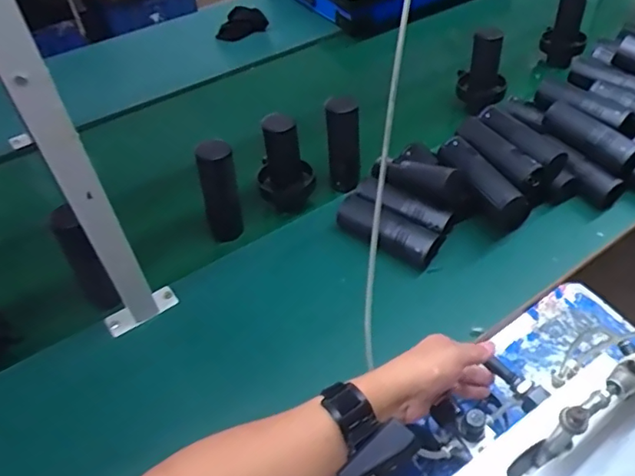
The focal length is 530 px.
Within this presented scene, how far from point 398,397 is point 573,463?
16.7cm

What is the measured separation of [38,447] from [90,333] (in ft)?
0.519

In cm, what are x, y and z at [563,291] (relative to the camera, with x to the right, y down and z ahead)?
(37.1, 8.0, 79.3)

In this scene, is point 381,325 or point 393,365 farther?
point 381,325

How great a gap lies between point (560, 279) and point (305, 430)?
0.525 m

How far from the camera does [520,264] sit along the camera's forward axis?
0.828 m

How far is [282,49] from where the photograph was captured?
1.318 meters

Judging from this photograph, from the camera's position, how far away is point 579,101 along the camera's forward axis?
3.144 feet

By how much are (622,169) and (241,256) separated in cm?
62.9

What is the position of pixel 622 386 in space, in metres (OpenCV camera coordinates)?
(0.273, 0.133, 0.469)

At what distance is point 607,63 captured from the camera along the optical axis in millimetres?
1026

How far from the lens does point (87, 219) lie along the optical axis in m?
0.633

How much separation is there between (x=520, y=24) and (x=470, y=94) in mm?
854

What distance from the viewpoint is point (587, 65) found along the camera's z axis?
1.074 m

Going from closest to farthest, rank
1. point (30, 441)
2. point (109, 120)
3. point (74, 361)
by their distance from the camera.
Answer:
point (30, 441) → point (74, 361) → point (109, 120)

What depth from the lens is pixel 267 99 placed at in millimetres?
1331

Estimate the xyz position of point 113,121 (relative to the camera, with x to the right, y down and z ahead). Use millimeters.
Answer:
(-420, -239, 1101)

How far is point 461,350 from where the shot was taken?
513 mm

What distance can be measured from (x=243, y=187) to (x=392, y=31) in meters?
0.629

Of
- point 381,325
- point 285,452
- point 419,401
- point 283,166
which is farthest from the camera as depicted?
point 283,166

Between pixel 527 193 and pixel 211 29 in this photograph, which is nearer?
pixel 527 193

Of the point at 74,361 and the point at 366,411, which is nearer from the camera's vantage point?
the point at 366,411

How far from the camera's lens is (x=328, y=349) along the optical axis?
73.2cm
